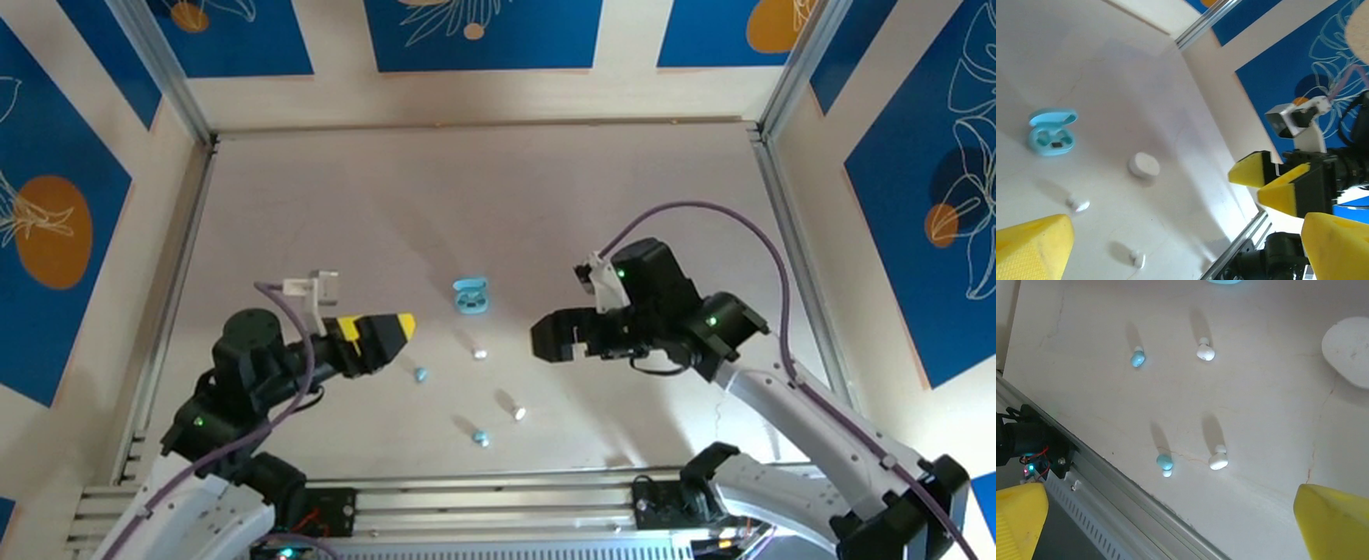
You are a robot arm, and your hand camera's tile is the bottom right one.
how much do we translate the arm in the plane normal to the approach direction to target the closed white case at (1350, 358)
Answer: 13 centimetres right, 2 centimetres up
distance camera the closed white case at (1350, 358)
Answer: Approx. 19 centimetres
